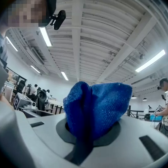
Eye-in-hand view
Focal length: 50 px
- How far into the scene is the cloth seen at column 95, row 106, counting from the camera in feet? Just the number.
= 0.3
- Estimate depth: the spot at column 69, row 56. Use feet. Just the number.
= 7.2
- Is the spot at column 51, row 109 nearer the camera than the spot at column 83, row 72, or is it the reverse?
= spot at column 51, row 109
